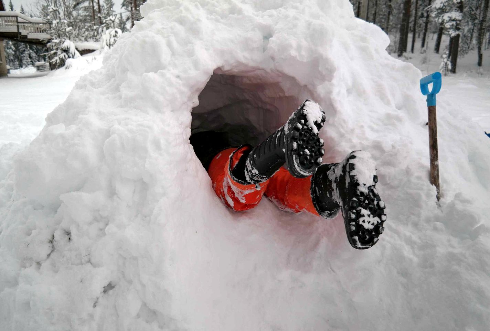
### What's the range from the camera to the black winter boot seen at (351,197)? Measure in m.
1.07m

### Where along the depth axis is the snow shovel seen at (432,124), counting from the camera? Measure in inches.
51in

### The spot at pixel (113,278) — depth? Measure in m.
1.07m

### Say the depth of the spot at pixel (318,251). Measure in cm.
136cm

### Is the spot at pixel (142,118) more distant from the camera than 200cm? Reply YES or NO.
NO

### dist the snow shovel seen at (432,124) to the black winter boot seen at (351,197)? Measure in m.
0.54m

